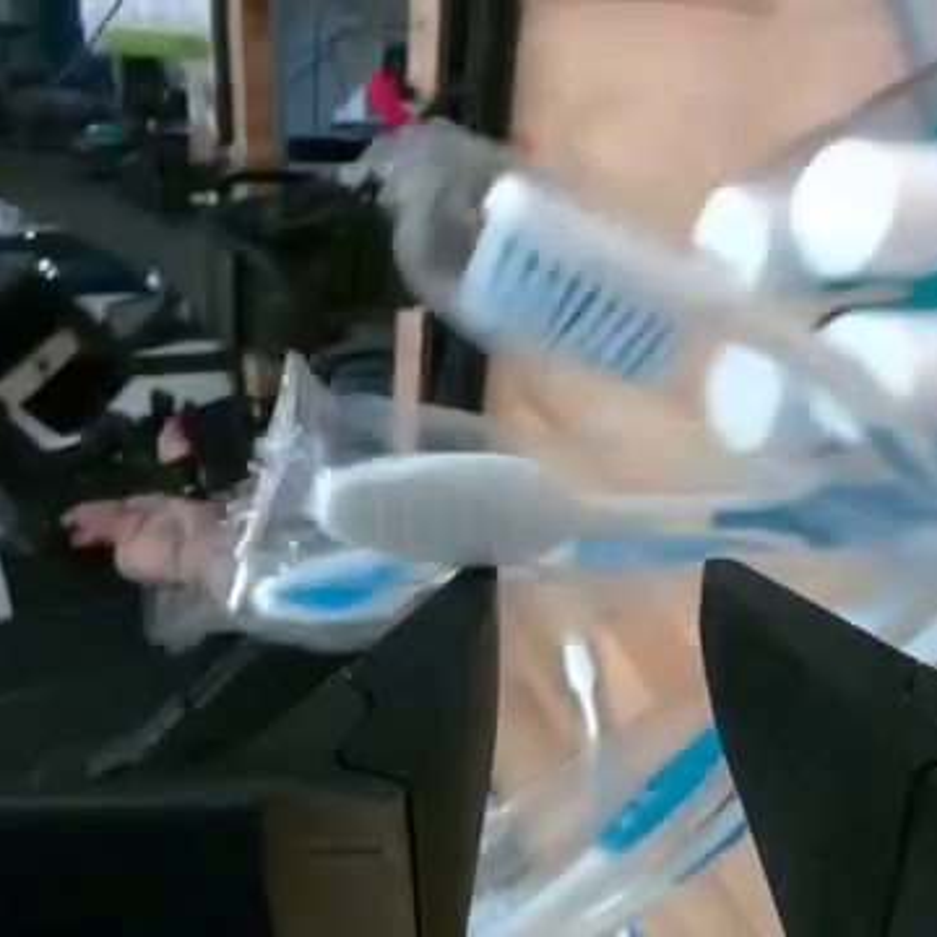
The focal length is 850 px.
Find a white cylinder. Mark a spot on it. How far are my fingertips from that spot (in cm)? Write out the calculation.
Where the fingertips would meet: at (617, 607), depth: about 10.9 cm
White cylinder: at (883, 212), depth: about 13.3 cm
Forward = object depth - fingertip depth = 13.3 - 10.9 = 2.4 cm
Right of the fingertips: about 4.5 cm
Down from the fingertips: about -5.8 cm
Distance = sqrt(forward^2 + right^2 + down^2) = sqrt(2.4^2 + 4.5^2 + (-5.8)^2) = 7.7 cm
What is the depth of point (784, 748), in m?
0.083
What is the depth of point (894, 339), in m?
0.141
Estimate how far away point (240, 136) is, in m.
1.301
